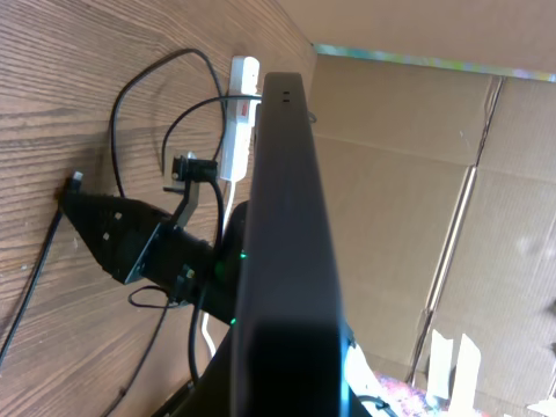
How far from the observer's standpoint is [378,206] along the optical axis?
0.990 m

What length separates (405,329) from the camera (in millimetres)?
1003

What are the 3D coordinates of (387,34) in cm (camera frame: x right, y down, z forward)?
(22.8, -36.4, 79.2)

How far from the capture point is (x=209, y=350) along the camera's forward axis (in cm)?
79.3

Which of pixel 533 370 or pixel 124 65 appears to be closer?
pixel 124 65

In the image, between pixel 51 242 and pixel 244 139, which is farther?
pixel 244 139

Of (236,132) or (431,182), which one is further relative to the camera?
(431,182)

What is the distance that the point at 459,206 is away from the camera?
0.926 m

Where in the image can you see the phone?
(285, 232)

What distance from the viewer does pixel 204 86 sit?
1.778 ft

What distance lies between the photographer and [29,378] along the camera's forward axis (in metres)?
0.369

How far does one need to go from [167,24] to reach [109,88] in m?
0.118

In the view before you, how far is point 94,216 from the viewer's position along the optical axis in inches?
13.30

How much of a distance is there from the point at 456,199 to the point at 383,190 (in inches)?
6.76

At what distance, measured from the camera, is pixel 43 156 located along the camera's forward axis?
32.6 centimetres

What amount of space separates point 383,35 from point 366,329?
0.734m

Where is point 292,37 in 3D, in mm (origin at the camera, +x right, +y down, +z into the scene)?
(31, -370, 815)

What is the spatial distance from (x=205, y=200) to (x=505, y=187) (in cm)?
69.9
